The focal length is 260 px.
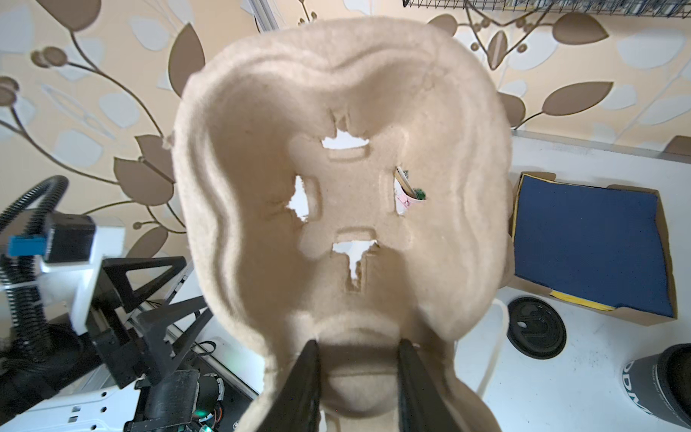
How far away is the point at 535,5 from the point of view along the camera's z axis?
306 millimetres

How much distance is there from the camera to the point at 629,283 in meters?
0.36

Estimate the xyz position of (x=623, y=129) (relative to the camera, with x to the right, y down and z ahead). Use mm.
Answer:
(587, -170, 499)

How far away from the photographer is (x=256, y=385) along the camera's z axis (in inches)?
19.89

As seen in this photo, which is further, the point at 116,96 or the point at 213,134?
the point at 116,96

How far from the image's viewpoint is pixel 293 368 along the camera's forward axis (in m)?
0.08

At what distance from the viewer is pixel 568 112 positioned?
52.4 cm

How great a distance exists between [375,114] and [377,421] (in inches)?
3.94

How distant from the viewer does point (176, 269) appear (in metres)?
0.35

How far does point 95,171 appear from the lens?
52.5cm

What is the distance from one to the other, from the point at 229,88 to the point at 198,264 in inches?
2.00

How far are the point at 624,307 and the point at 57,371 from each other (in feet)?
2.15

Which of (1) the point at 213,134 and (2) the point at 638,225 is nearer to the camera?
(1) the point at 213,134

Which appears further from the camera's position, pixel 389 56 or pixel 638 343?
pixel 638 343

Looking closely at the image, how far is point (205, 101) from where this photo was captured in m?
0.07

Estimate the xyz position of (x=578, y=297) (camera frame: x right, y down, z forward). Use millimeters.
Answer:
(364, 119, 380)
